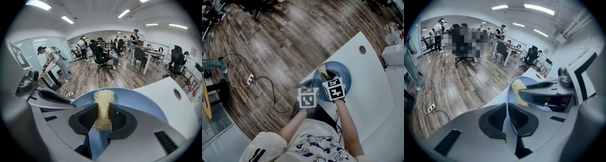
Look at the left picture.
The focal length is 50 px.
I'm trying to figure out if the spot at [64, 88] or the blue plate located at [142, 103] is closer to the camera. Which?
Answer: The blue plate located at [142, 103]
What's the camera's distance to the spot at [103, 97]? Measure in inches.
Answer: Around 4 inches
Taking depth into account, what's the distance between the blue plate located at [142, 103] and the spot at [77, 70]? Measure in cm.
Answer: Around 268 centimetres
